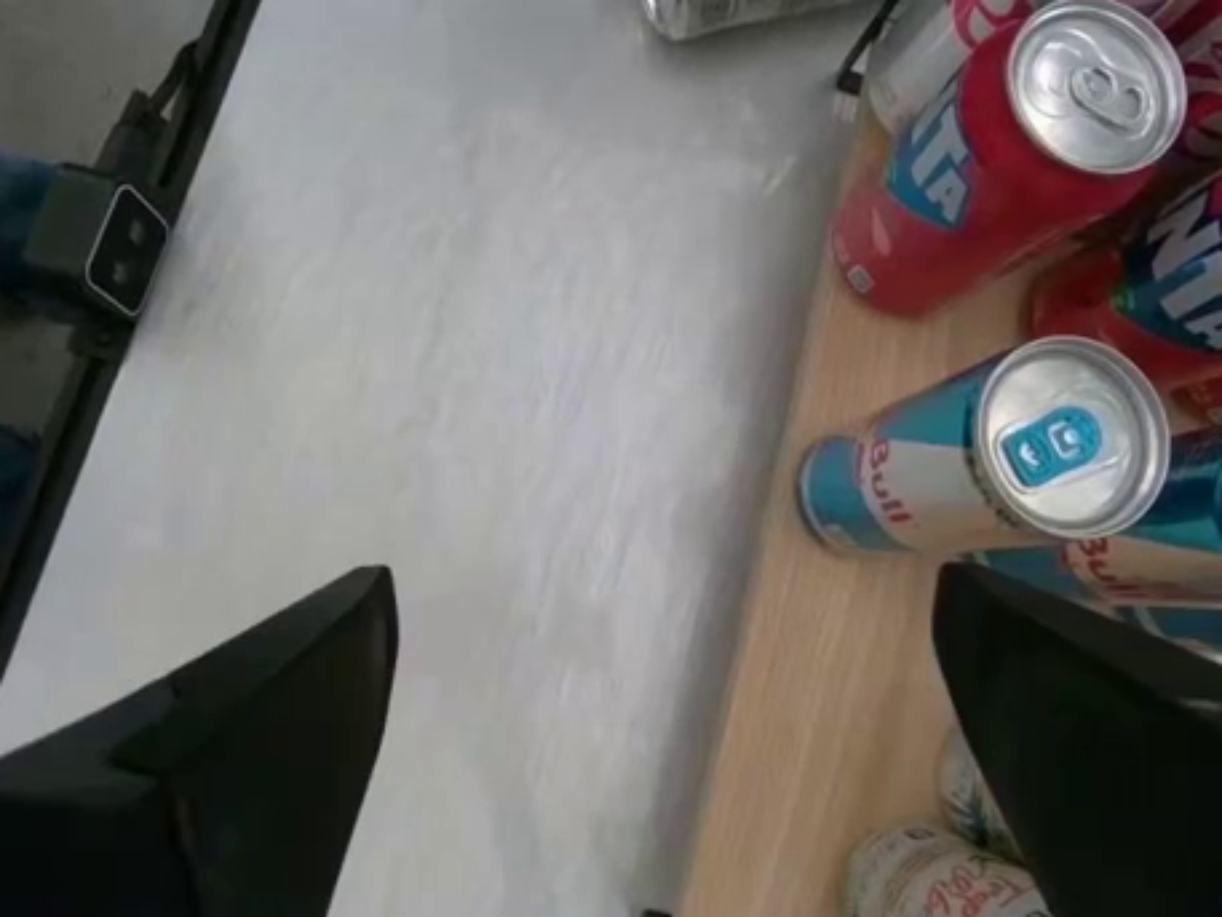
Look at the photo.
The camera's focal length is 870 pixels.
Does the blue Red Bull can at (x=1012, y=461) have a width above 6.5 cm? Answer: no
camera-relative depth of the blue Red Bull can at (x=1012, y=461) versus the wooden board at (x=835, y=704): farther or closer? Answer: closer
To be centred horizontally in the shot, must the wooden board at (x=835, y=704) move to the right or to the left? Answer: left
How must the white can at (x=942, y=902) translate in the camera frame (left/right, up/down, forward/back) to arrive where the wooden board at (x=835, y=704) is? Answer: left 1.3 cm, up 4.3 cm and forward 6.7 cm
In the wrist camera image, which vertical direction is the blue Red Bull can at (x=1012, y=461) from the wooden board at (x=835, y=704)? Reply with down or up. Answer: up
